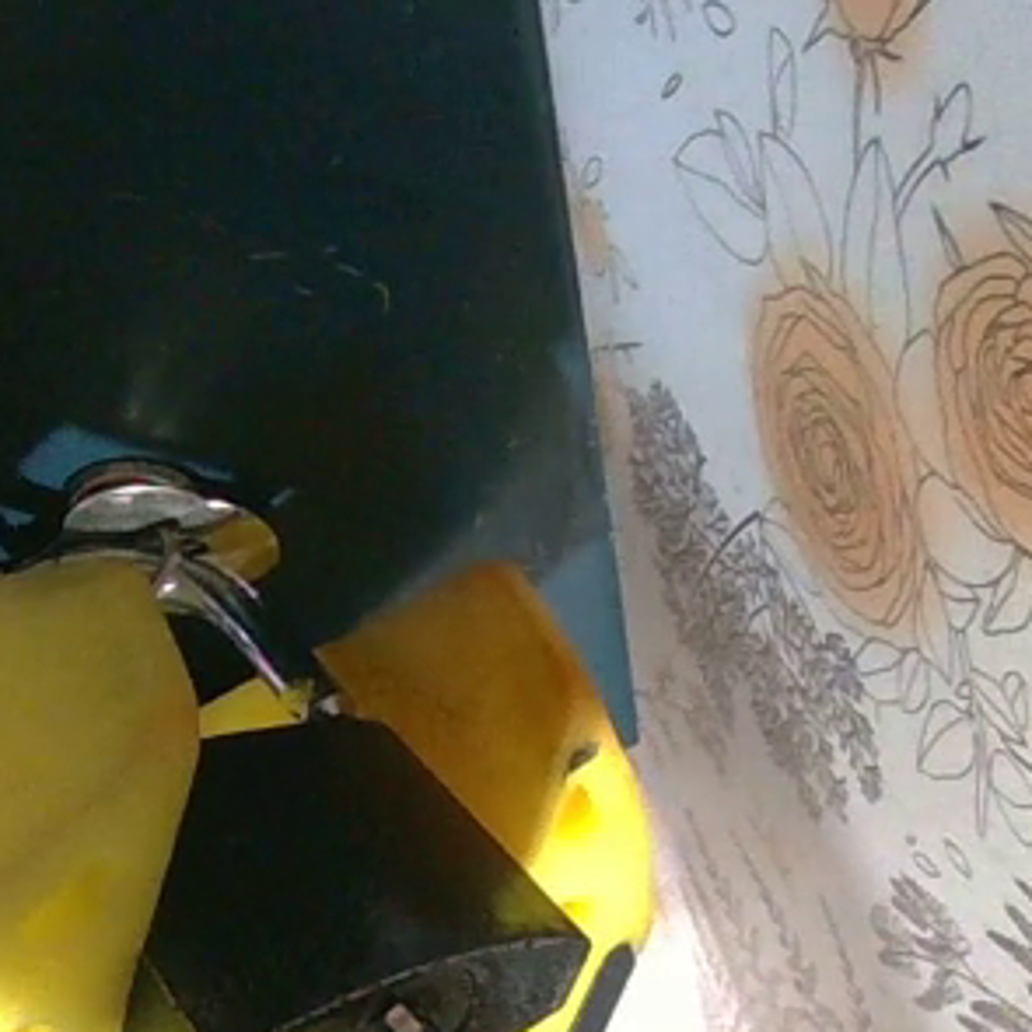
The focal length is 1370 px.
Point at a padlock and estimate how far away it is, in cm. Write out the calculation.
Position in the image: (341, 890)
Endpoints: (134, 994), (488, 833)
Size in the image = sqrt((488 - 134)^2 + (994 - 833)^2) = 389 px
True size ≈ 2.6 cm
Depth = focal length * true size / size in the image = 1370 * 2.6 / 389 = 9.2 cm
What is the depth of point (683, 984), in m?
0.353
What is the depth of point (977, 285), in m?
0.111
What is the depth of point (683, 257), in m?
0.176
